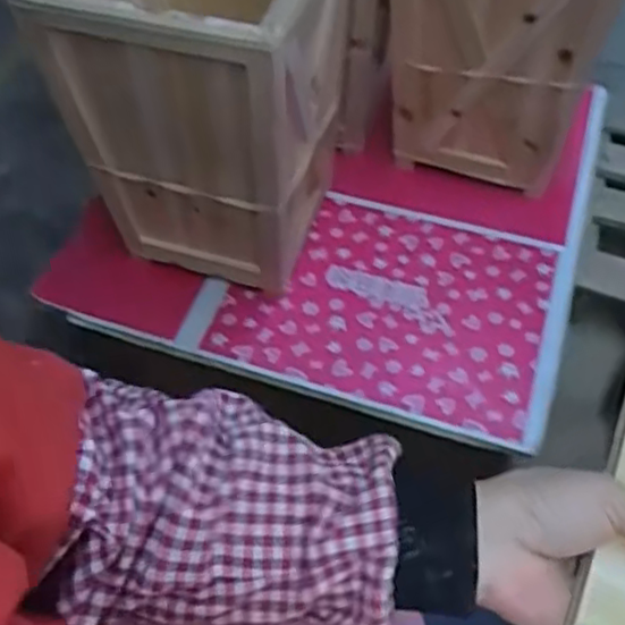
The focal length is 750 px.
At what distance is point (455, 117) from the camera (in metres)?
0.930

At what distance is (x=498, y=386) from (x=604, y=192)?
80.4cm

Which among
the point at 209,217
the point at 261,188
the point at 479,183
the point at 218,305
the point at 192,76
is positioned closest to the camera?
the point at 192,76

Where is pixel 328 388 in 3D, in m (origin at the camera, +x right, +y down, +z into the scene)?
(0.017, 0.082, 0.823)

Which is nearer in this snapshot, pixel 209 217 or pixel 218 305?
pixel 209 217

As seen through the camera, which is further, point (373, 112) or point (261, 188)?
point (373, 112)

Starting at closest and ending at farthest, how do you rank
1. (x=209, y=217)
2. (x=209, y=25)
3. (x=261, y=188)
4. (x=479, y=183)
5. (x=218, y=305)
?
(x=209, y=25) → (x=261, y=188) → (x=209, y=217) → (x=218, y=305) → (x=479, y=183)

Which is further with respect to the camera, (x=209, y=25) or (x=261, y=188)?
(x=261, y=188)

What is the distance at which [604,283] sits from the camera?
1295 mm

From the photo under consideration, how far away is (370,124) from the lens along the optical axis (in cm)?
101.0

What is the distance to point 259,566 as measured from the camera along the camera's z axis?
0.354 meters

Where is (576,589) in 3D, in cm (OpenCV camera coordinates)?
(13.0, 13.6, 38.1)

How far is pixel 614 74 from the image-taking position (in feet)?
4.830

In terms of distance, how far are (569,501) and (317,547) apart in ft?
0.415

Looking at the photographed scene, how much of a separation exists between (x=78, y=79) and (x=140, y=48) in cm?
10.1

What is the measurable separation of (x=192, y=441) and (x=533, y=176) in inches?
28.67

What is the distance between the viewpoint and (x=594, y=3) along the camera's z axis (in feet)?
2.413

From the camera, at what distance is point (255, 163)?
2.280 feet

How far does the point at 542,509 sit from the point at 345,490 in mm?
96

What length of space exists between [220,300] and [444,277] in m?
0.270

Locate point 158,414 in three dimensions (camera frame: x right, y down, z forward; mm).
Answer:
(-71, 46, 348)

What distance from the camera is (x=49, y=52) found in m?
0.676

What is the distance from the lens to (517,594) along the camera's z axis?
37.0 cm
